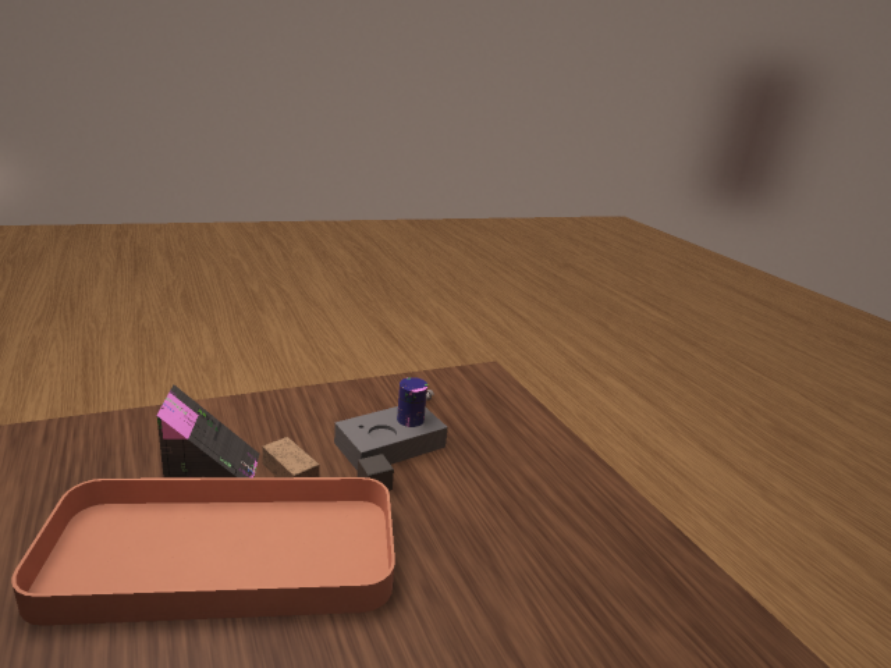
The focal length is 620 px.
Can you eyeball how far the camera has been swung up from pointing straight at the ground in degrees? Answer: 66
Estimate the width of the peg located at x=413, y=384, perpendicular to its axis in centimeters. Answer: 3.9
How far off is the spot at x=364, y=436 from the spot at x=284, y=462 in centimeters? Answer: 11.0
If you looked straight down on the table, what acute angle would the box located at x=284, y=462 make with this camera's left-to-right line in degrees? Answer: 46
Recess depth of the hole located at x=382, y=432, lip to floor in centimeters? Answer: 0.6
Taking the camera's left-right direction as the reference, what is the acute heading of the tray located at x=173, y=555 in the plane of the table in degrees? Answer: 8
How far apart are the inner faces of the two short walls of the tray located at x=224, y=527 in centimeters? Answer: 34.4
